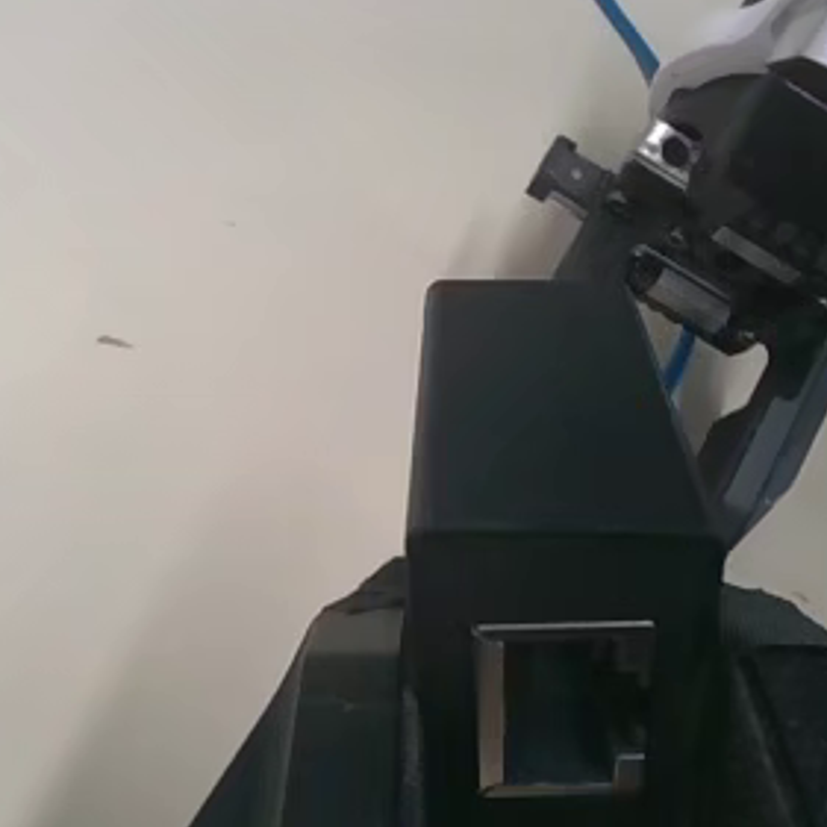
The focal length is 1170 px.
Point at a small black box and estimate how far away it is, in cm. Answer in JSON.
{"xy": [560, 681], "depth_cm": 7.6}
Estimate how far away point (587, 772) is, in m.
0.077
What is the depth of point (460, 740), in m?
0.077
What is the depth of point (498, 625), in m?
0.075
